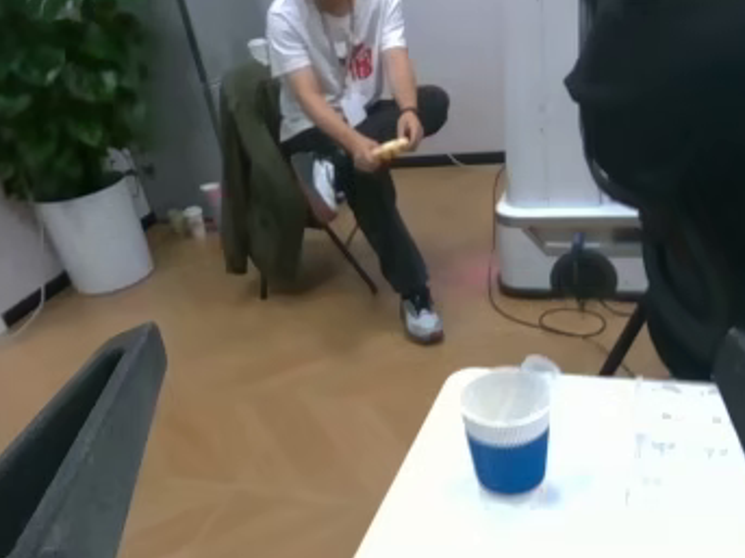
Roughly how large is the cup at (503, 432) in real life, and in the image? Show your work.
Actual span: about 10.3 cm
Edges: (497, 493), (511, 370)
Span in the image = sqrt((511 - 497)^2 + (493 - 370)^2) = 124 px
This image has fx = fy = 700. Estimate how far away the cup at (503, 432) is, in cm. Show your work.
Depth = focal length * actual span / span in the image = 700 * 10.3 / 124 = 58.1 cm
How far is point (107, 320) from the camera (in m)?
2.720
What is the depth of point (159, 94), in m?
3.122
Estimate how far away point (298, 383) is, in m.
2.126
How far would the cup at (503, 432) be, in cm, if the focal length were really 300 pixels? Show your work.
Depth = focal length * actual span / span in the image = 300 * 10.3 / 124 = 24.9 cm
